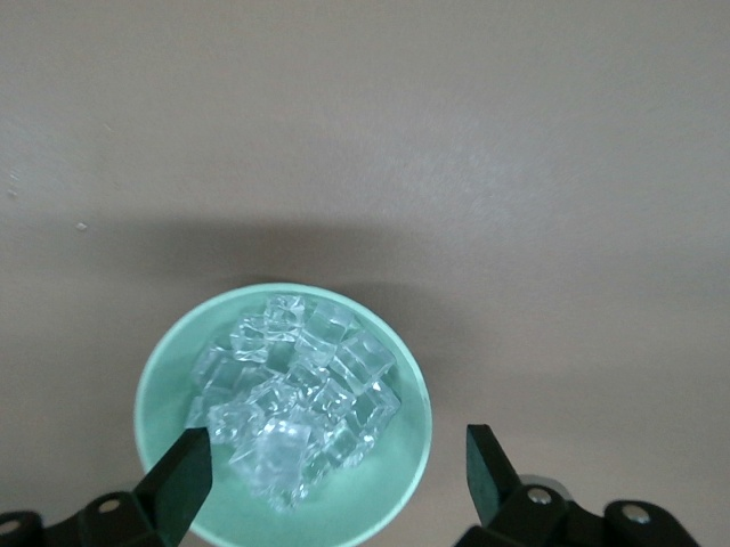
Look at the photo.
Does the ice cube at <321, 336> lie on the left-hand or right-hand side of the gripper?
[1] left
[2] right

1

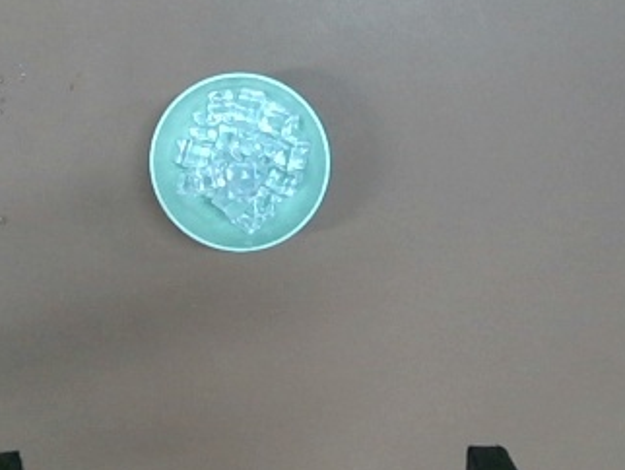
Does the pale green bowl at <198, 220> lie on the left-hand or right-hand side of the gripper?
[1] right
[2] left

2

